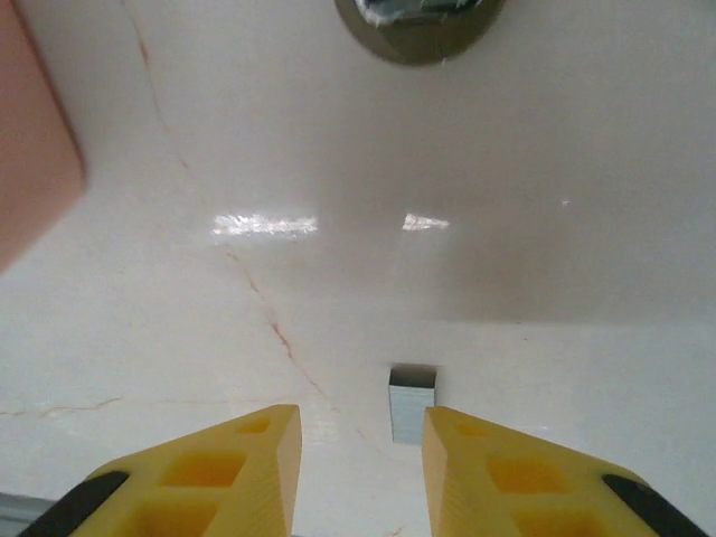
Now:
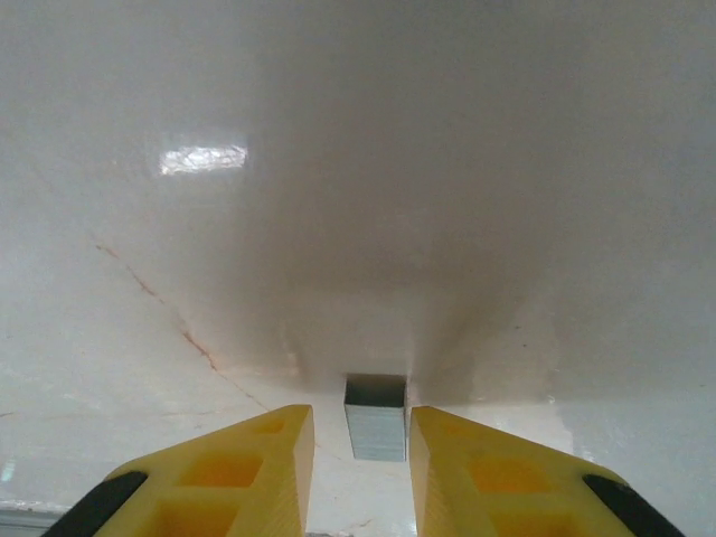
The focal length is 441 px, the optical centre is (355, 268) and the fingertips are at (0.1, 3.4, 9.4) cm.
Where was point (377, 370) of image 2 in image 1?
[417, 361]
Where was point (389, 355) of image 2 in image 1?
[426, 347]
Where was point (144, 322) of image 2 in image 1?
[245, 314]
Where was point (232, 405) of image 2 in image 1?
[296, 391]
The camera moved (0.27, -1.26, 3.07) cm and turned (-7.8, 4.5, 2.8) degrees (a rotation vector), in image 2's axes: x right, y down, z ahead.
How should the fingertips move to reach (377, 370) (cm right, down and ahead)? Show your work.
Match in image 1: (417, 361)
Lens distortion: small
With the camera's turn undone = (417, 361) rotated by (7.8, -4.5, -2.8) degrees = (384, 297)
Disparity in y = 297 - 370 = -73 px
Pixels from centre = 297 - 268 = 29 px
Depth = (focal length * move down - pixels from centre * move ahead) / disparity = (441 * (-1.26) - 29 * 3.07) / (-73) = (-555.66 - 89.03) / (-73) = -644.69 / (-73) = 8.8 cm
Right of the camera = (x - centre x) * depth / focal length = (377 - 355) * 8.8 / 441 = 0.4 cm
Down from the camera = (y - centre y) * depth / focal length = (370 - 268) * 8.8 / 441 = 2.0 cm
From the fingertips = (right, down, depth) - fingertips = (0.4, 2.0, 8.8) - (0.1, 3.4, 9.4) = (0.3, -1.4, -0.6) cm
Between the fingers? maybe
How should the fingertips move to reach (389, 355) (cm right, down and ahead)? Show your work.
Match in image 1: (426, 347)
Lens distortion: small
With the camera's turn undone = (426, 347) rotated by (7.8, -4.5, -2.8) degrees = (392, 283)
Disparity in y = 283 - 355 = -72 px
Pixels from centre = 283 - 268 = 15 px
Depth = (focal length * move down - pixels from centre * move ahead) / disparity = (441 * (-1.26) - 15 * 3.07) / (-72) = (-555.66 - 46.05) / (-72) = -601.71 / (-72) = 8.4 cm
Right of the camera = (x - centre x) * depth / focal length = (389 - 355) * 8.4 / 441 = 0.6 cm
Down from the camera = (y - centre y) * depth / focal length = (355 - 268) * 8.4 / 441 = 1.7 cm
From the fingertips = (right, down, depth) - fingertips = (0.6, 1.7, 8.4) - (0.1, 3.4, 9.4) = (0.5, -1.7, -1.0) cm
Between the fingers? no
